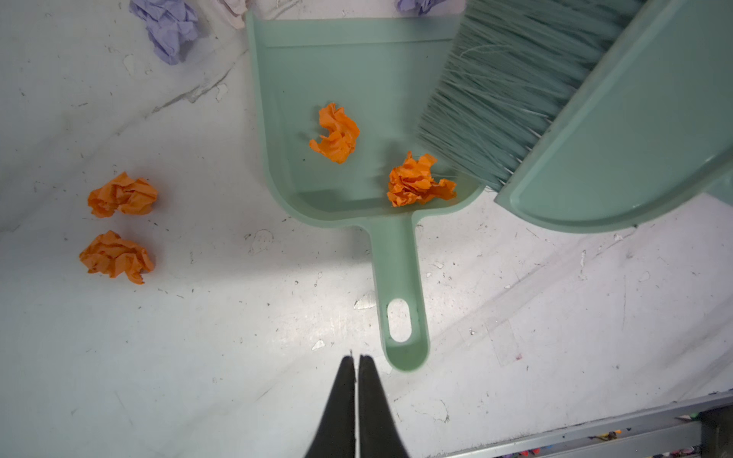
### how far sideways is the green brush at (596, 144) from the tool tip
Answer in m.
I'd say 0.098 metres right.

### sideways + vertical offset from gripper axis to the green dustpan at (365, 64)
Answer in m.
Move the gripper 0.006 metres right and 0.100 metres up.

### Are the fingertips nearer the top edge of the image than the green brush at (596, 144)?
No.

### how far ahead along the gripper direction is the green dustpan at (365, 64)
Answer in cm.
I'd say 13.9 centimetres.

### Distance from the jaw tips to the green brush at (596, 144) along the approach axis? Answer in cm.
It's 4.5 centimetres.

